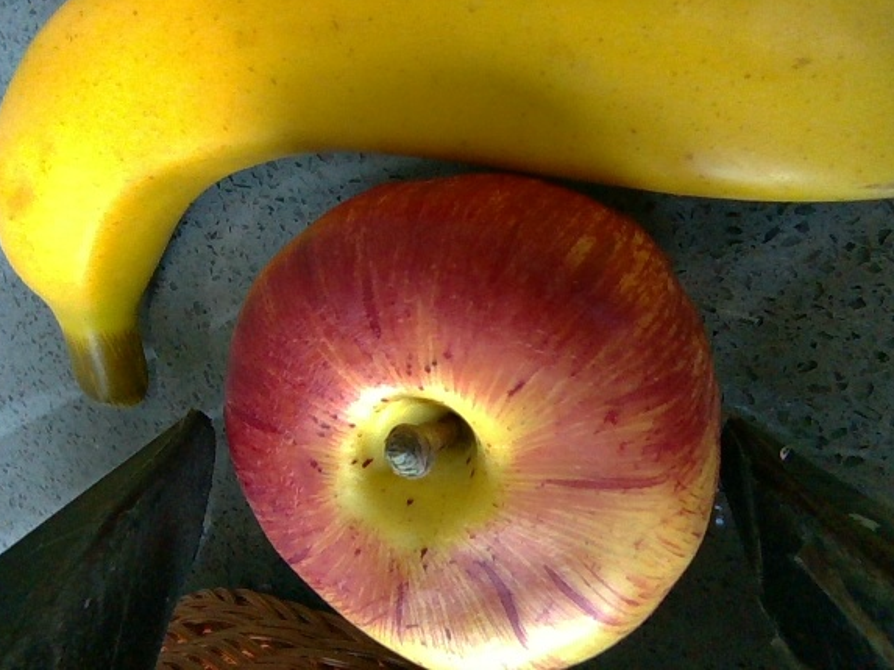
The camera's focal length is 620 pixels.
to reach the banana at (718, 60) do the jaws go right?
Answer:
Yes.
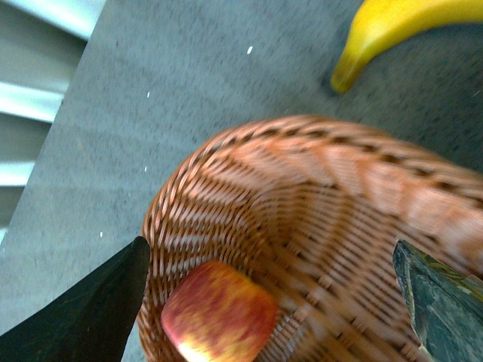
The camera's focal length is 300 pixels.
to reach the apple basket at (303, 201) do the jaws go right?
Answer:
Yes.
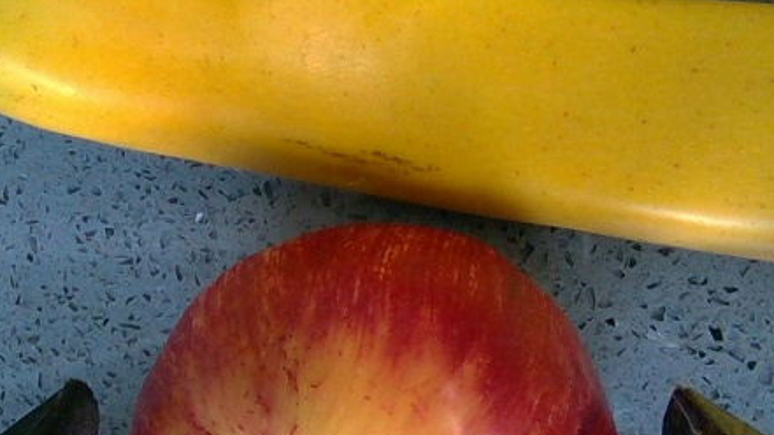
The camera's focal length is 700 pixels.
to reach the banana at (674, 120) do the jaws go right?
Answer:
Yes.
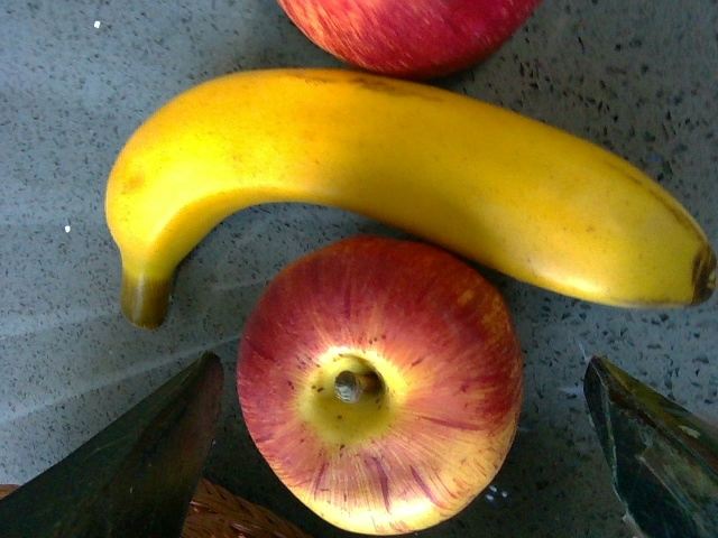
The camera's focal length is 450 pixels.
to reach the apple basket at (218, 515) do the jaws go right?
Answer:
No.
